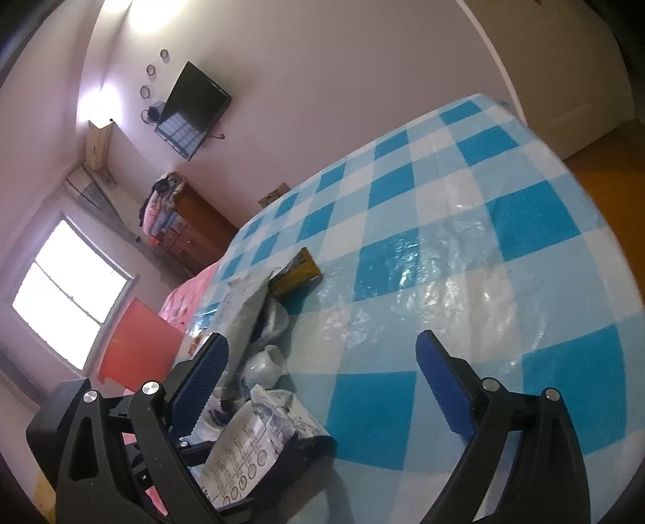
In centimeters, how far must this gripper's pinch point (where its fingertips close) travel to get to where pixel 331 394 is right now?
5.2

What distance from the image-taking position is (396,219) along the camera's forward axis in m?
0.21

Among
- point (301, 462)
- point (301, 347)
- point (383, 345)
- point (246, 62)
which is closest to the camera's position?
point (301, 462)

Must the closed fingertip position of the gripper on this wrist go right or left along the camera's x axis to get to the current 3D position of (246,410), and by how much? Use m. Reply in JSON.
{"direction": "left", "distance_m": 0.055}

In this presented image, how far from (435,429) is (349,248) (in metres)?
0.18

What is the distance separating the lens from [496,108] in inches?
7.94

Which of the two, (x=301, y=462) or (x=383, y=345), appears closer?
(x=301, y=462)

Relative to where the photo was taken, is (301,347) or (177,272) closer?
(301,347)

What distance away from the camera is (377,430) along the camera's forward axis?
0.370ft

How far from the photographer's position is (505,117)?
0.601 ft

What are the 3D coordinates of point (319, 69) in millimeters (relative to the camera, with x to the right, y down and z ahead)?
(-30, -1038, 1002)

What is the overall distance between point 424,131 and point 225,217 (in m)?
2.22

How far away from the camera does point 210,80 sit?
1051 millimetres

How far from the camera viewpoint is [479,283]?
0.12m

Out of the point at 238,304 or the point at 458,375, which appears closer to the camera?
the point at 458,375

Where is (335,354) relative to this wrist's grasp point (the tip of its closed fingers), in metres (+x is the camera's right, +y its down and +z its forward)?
(0.006, 0.026, 0.040)

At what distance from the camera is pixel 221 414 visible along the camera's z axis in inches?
6.50

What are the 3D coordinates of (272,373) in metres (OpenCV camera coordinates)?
(-0.040, 0.082, 0.176)

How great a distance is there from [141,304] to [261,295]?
0.39 meters

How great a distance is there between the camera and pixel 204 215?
2.04m

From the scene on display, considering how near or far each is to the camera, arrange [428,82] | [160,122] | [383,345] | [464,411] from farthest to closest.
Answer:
1. [160,122]
2. [428,82]
3. [383,345]
4. [464,411]

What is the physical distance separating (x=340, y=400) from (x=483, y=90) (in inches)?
56.39

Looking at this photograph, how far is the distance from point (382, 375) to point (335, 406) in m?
0.04

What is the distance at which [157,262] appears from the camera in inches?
98.91

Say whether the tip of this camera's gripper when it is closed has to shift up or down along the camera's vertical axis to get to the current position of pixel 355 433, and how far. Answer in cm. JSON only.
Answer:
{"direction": "down", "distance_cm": 5.9}

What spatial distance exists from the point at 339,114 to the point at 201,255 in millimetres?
1871

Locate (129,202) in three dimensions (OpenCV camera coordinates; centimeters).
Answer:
(-247.3, -82.1, 234.1)
